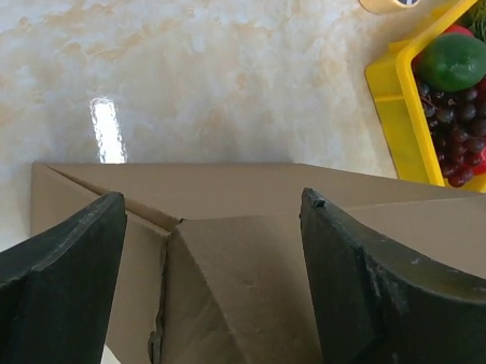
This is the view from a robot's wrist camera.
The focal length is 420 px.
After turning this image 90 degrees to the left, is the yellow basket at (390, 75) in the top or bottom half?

top

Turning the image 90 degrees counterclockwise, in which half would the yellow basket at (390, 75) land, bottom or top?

top

